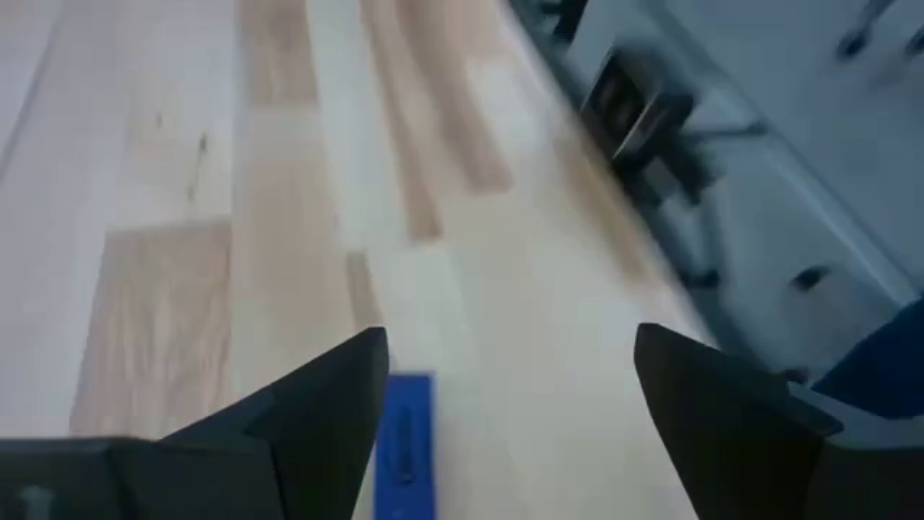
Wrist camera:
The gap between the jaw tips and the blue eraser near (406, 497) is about 65 mm.
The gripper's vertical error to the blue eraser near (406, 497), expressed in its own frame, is 57 mm down.
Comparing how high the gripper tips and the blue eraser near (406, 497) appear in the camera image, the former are higher.
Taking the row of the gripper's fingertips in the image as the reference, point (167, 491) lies below it.
